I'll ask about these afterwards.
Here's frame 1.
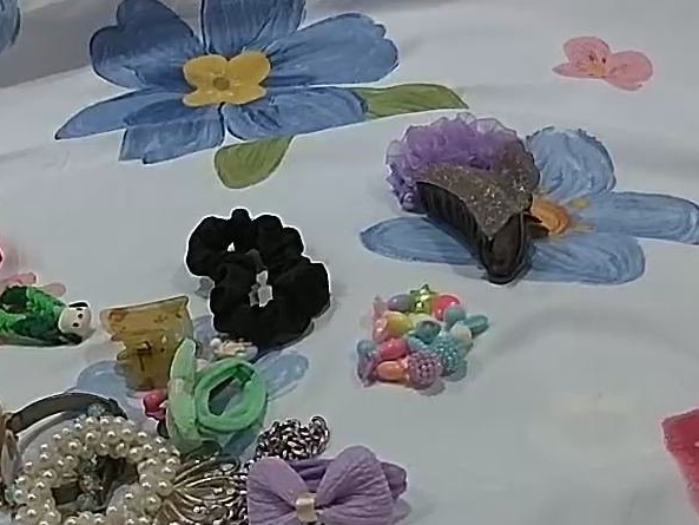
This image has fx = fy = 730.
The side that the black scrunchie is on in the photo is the left.
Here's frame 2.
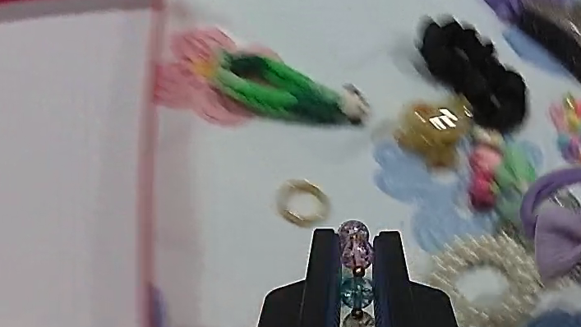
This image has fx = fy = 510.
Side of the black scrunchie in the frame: right.
